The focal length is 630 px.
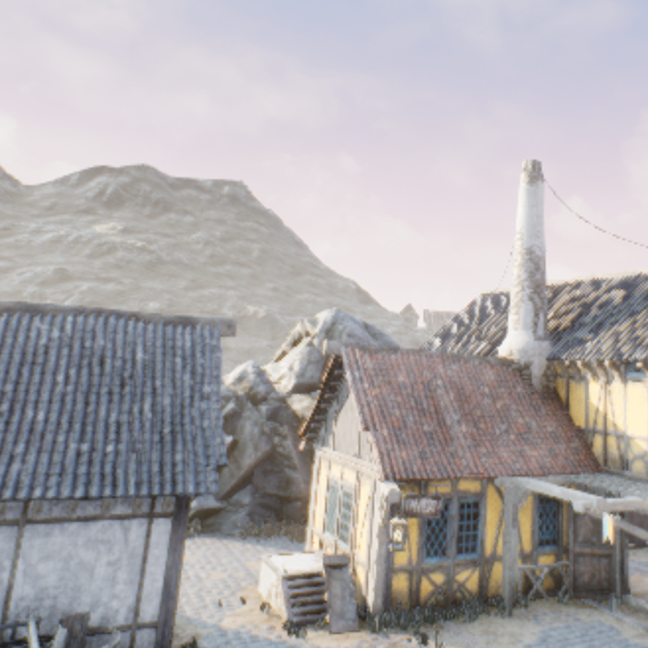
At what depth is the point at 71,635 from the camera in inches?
468

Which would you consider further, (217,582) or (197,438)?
(217,582)

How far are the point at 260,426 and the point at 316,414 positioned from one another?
5472mm

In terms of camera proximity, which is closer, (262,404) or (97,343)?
(97,343)

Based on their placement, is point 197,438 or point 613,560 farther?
point 613,560

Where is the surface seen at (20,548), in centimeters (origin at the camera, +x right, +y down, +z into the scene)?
(-478, 352, 1203)

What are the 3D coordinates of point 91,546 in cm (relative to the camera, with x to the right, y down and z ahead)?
(-381, 368, 1240)

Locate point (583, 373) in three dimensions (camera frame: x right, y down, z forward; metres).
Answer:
(7.47, 1.41, 17.46)

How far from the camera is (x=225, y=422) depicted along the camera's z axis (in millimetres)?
23447

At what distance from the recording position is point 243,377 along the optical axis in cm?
2502

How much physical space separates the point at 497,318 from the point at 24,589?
1675cm

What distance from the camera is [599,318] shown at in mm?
18049

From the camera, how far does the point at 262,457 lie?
2286 cm

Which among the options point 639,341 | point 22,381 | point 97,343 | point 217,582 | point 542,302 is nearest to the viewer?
point 22,381

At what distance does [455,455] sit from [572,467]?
341 cm

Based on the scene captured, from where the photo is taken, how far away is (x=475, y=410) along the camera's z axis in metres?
16.9

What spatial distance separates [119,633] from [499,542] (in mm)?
8512

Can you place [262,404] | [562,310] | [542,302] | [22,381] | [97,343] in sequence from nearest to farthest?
[22,381], [97,343], [542,302], [562,310], [262,404]

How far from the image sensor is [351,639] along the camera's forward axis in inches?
544

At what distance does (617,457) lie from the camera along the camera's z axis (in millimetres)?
16195

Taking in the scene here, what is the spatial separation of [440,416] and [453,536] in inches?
108

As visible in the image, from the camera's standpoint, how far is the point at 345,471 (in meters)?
16.6

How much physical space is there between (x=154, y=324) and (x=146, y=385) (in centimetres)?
151
